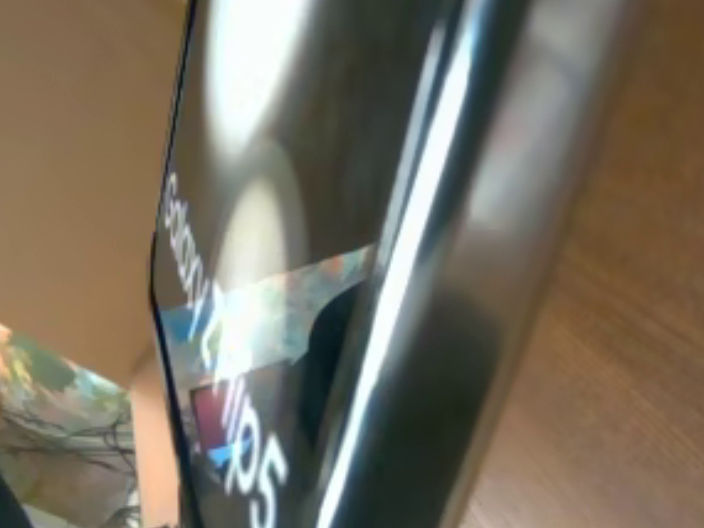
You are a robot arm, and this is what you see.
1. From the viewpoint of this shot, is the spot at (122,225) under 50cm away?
no
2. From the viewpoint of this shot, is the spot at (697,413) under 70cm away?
yes
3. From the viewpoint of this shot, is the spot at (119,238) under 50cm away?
no
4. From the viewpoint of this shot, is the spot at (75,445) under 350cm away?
yes
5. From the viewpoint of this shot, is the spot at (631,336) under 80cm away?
yes
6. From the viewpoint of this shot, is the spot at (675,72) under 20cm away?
no
